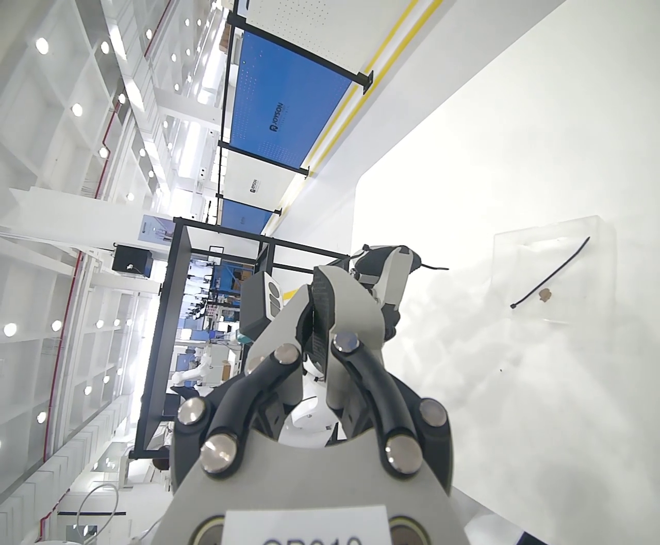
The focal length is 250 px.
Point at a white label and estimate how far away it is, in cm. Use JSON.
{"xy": [347, 525], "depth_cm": 4.9}
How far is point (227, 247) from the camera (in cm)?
444.7
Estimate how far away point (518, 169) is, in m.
0.292
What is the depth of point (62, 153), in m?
2.708
